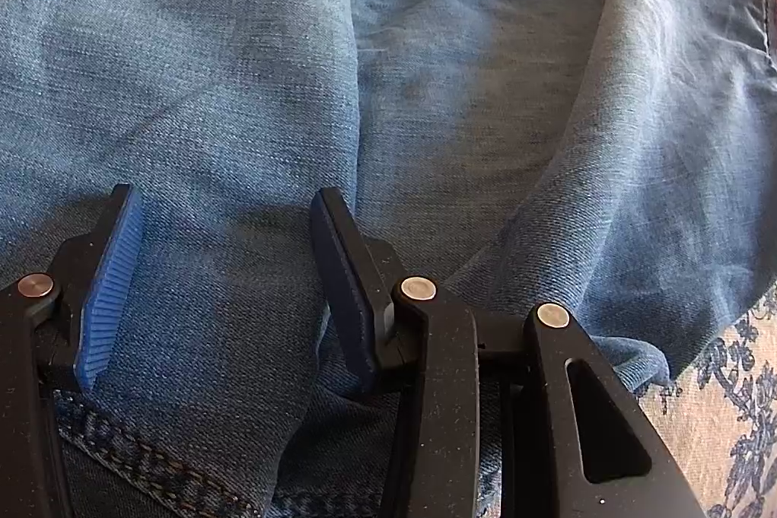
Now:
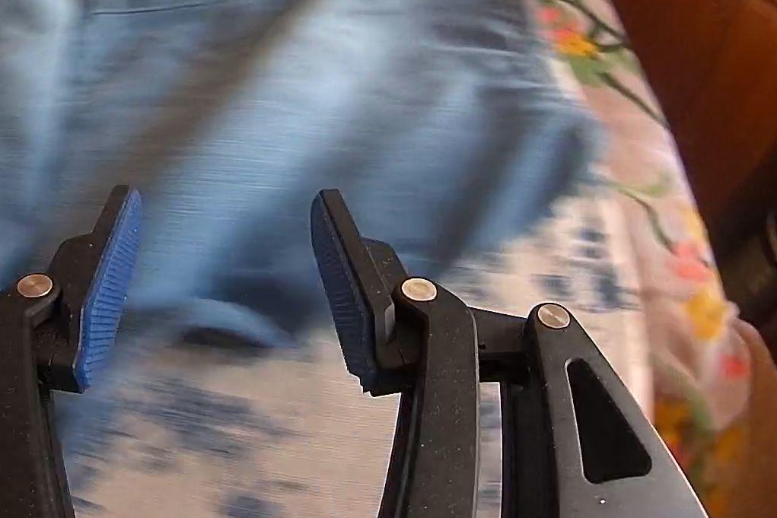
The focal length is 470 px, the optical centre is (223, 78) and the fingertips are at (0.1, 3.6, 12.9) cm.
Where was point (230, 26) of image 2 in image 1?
out of view
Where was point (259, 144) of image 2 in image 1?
[637, 128]
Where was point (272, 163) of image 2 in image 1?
[635, 152]
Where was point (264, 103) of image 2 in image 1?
[629, 76]
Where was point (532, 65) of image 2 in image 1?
out of view
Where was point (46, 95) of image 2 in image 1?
[340, 34]
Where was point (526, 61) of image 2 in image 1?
[774, 64]
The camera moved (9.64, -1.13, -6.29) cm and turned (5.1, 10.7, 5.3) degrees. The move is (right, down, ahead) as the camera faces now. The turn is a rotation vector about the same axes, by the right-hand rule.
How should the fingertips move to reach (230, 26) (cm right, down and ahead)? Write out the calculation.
Same point in image 1: out of view, so can't triangulate
Estimated depth ≈ 27.8 cm
Right of the camera = (x - centre x) * depth / focal length = (230 - 223) * 27.8 / 470 = 0.4 cm
Down from the camera = (y - centre y) * depth / focal length = (26 - 78) * 27.8 / 470 = -3.1 cm
Offset = (right, down, depth) - fingertips = (0.4, -3.1, 27.8) - (0.1, 3.6, 12.9) = (0.3, -6.7, 14.9) cm
Would the fingertips close on that exact spot? no
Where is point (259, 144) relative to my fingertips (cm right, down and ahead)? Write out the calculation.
Same point in image 1: (637, 128)
Lens distortion: too large to triangulate
Estimated depth ≈ 19.1 cm
Right of the camera = (x - centre x) * depth / focal length = (259 - 223) * 19.1 / 470 = 1.5 cm
Down from the camera = (y - centre y) * depth / focal length = (144 - 78) * 19.1 / 470 = 2.7 cm
Offset = (right, down, depth) - fingertips = (1.5, 2.7, 19.1) - (0.1, 3.6, 12.9) = (1.4, -0.9, 6.2) cm
Would the fingertips close on that exact spot? no
